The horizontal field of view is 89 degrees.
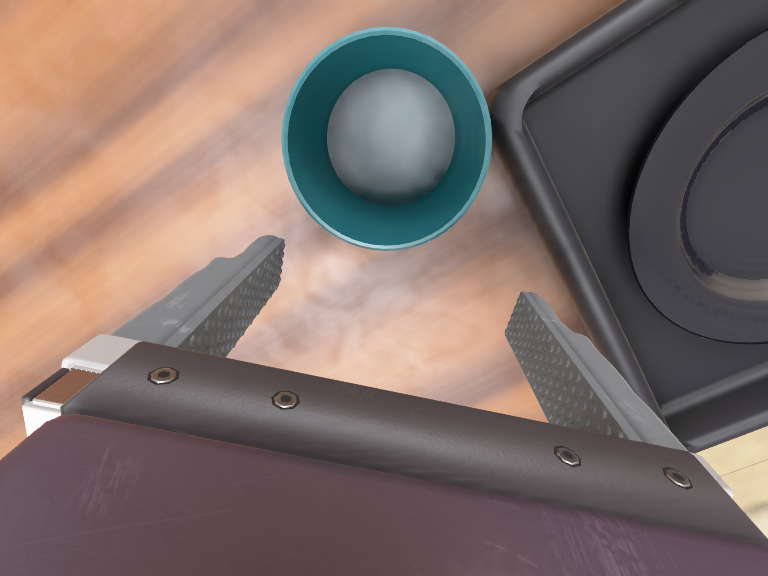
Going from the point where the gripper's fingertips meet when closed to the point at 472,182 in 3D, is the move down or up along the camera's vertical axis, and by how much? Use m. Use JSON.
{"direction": "up", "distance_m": 0.038}

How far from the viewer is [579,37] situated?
157 mm

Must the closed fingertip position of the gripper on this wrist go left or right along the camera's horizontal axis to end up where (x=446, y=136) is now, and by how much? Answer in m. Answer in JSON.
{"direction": "right", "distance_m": 0.025}

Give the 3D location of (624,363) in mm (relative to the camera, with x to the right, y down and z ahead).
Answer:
(129, 40, 211)

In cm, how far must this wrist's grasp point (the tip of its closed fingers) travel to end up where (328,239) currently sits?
6.3

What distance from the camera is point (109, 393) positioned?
0.197ft

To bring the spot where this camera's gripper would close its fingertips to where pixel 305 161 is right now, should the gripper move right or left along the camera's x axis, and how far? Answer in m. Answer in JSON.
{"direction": "left", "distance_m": 0.038}

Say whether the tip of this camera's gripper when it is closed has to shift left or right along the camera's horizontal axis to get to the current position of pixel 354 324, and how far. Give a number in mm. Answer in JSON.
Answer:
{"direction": "left", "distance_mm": 26}

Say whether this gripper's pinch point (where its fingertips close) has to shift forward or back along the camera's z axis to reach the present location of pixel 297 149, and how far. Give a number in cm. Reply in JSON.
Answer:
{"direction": "back", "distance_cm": 4.1}

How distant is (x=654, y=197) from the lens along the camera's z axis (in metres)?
0.190

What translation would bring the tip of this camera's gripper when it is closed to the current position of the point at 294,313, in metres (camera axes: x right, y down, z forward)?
(-0.063, 0.016, 0.060)

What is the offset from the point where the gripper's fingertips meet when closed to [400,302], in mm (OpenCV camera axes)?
(3, 9, 55)

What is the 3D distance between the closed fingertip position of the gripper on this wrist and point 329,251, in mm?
62

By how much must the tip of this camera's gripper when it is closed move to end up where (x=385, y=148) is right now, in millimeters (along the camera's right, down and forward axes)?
(-6, -72, 18)

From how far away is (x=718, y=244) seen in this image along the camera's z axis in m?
0.206

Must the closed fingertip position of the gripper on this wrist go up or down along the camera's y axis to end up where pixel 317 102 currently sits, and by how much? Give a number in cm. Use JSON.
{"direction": "up", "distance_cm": 7.5}

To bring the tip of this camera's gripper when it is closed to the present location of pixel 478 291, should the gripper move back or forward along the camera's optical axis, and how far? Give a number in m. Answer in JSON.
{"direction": "forward", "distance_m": 0.050}

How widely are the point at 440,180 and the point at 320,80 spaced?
3.46 inches

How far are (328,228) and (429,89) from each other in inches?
3.96

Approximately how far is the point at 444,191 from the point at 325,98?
66 millimetres
